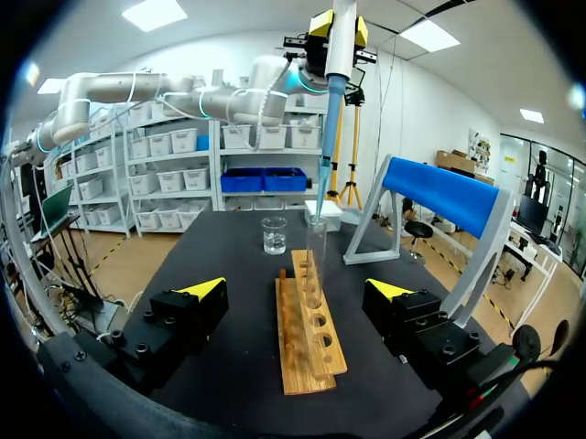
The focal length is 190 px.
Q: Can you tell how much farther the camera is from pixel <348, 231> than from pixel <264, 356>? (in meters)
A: 0.40
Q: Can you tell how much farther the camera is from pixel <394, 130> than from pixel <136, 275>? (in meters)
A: 1.09
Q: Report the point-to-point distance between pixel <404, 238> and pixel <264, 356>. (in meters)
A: 2.41
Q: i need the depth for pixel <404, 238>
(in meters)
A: 2.18
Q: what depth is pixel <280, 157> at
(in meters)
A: 2.33
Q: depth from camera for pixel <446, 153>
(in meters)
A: 2.30
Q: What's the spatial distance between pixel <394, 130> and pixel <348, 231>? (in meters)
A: 2.47
